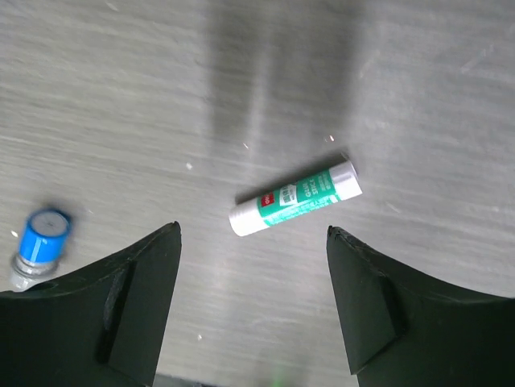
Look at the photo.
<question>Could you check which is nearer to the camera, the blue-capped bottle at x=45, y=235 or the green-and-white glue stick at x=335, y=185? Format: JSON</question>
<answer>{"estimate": "green-and-white glue stick"}</answer>
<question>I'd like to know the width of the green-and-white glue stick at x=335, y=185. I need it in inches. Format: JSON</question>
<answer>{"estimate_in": 0.7}</answer>
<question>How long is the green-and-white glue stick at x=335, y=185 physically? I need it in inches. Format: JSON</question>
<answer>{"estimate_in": 3.3}</answer>
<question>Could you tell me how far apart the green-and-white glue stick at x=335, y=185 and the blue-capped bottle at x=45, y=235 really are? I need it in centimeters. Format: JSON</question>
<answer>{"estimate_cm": 19.8}</answer>
